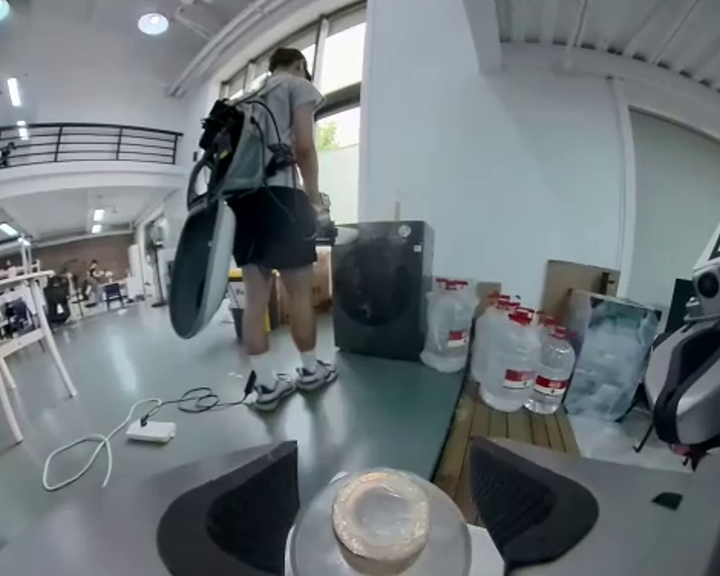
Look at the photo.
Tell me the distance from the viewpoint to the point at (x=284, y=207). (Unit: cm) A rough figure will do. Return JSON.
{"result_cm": 83}
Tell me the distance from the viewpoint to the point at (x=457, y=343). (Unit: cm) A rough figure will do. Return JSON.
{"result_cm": 123}
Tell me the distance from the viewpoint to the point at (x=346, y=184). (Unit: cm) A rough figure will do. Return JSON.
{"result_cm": 276}
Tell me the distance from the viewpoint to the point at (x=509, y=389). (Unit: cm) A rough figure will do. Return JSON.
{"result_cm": 93}
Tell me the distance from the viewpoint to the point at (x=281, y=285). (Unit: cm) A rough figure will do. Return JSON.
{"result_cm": 219}
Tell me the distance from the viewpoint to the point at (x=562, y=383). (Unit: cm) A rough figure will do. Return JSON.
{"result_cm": 92}
